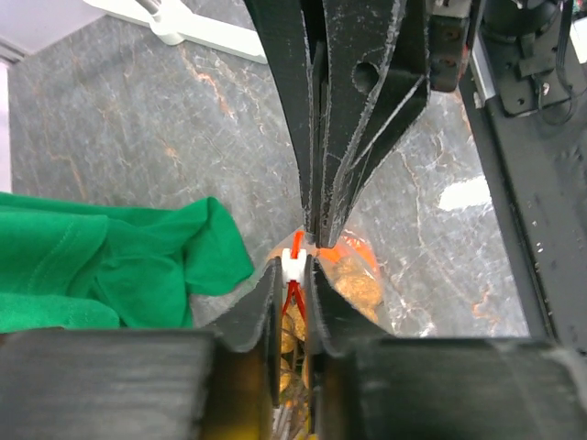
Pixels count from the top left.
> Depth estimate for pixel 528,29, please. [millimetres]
331 millimetres
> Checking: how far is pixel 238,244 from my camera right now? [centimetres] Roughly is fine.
44 centimetres
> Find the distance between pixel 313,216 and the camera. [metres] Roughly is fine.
0.15 metres
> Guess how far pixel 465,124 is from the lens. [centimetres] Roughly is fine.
37 centimetres
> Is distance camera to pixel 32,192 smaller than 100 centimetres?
Yes
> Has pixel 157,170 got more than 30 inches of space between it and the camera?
No
